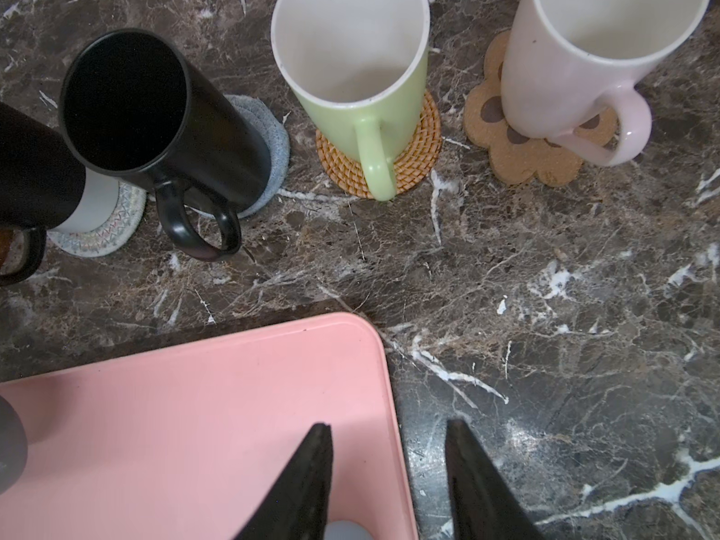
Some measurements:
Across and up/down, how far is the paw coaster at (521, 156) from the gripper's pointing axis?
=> In the end effector's frame, pointing the fingers straight at the paw coaster at (521, 156) calls for a shift of 10.5 centimetres right and 4.9 centimetres up.
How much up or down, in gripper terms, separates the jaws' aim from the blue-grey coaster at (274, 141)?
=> Target offset 5.7 centimetres up.
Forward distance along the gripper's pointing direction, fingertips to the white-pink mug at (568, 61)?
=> The white-pink mug at (568, 61): 11.4 centimetres.
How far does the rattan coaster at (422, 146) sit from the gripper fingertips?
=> My estimate: 21.5 centimetres.
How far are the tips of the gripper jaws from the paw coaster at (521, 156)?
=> 22.7 centimetres.
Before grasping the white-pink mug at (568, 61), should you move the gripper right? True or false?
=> true
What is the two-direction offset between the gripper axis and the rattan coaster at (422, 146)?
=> Move the gripper 2.6 centimetres right and 5.4 centimetres up.
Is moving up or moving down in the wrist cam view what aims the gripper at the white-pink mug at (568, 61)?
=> Up, in the camera frame.
